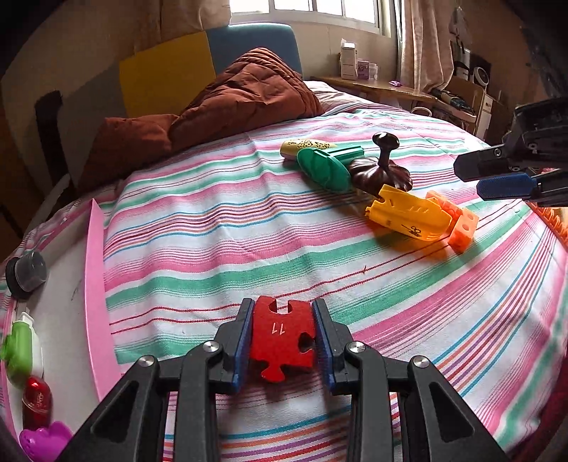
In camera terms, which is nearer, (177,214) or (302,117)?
(177,214)

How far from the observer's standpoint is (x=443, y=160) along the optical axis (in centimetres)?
26.2

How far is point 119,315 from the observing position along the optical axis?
12.1cm

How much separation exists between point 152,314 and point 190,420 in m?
0.099

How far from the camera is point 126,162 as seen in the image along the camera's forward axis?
0.270 meters

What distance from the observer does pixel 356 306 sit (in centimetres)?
12.4

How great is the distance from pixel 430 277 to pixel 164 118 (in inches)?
17.02

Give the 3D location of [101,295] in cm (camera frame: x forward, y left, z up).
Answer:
(12.5, 14.3, -3.7)

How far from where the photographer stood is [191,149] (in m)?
0.310

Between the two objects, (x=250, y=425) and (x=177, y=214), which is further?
(x=177, y=214)

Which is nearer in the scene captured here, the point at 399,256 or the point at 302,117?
the point at 399,256

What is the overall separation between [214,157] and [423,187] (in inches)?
10.96

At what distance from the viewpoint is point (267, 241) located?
164 mm

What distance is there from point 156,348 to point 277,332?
0.074 metres

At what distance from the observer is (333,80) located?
808mm

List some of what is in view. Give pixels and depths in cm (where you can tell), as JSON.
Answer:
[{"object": "striped bedspread", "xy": [249, 256], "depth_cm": 15.6}, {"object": "black cap", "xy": [16, 287]}, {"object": "pink-edged white tray", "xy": [94, 284]}, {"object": "brown quilt", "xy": [220, 107], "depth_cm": 29.7}]

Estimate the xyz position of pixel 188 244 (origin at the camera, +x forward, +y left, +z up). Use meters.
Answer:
(0.166, 0.076, 0.003)

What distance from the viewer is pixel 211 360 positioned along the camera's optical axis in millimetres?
69
